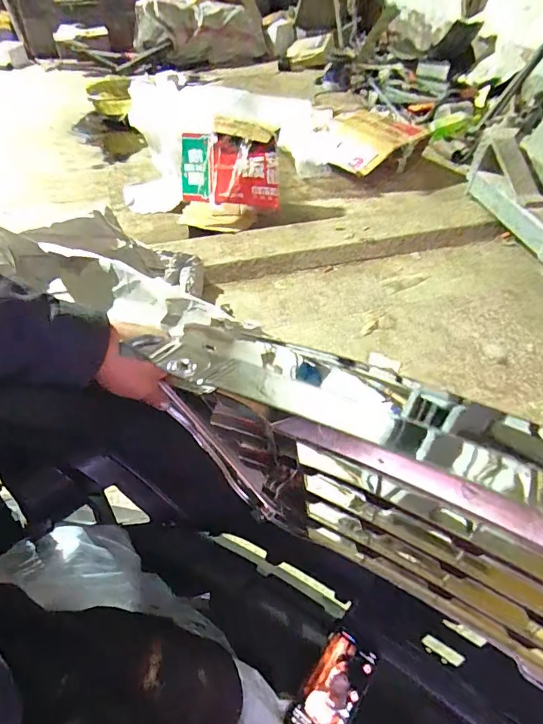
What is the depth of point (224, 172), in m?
1.505
